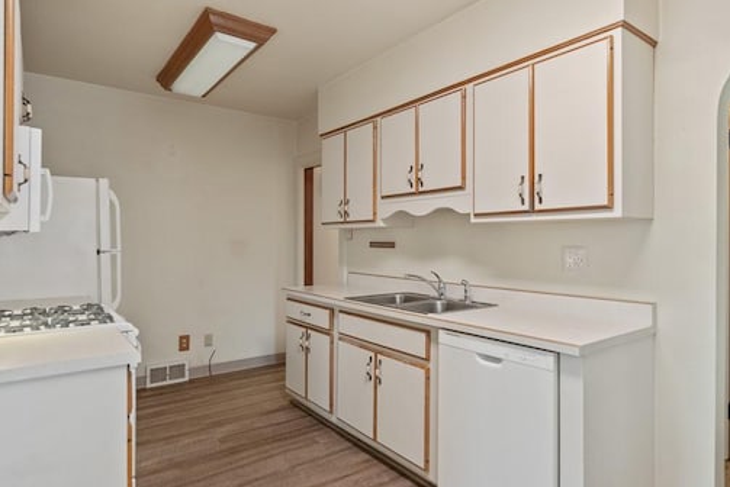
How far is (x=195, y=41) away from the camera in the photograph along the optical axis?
115 inches

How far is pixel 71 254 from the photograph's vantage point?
2.96 metres

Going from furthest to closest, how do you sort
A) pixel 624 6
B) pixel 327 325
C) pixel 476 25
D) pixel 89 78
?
1. pixel 89 78
2. pixel 327 325
3. pixel 476 25
4. pixel 624 6

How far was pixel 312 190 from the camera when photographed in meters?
4.96

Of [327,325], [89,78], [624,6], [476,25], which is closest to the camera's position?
[624,6]

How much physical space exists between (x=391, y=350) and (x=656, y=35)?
1960 mm

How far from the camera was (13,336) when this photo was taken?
1.90 meters

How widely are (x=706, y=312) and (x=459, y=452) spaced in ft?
3.94

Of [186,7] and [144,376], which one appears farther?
[144,376]

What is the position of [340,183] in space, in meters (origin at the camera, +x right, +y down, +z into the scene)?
(-0.18, -0.45, 3.52)

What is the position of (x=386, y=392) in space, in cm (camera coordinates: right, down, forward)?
(13, 82, 256)

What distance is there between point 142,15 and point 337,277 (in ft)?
8.25

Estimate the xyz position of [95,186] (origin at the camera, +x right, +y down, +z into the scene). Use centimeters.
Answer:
(-168, -36, 304)

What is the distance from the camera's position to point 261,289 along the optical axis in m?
4.81

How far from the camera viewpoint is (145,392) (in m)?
4.03

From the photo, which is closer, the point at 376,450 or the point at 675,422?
the point at 675,422

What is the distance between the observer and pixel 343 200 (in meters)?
3.48

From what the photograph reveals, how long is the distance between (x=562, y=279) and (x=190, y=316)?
3.38 meters

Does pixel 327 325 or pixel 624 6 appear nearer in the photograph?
pixel 624 6

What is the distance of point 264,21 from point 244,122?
2.06m

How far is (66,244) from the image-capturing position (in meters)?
2.94

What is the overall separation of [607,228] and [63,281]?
3097 millimetres

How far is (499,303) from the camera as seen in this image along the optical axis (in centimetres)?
263
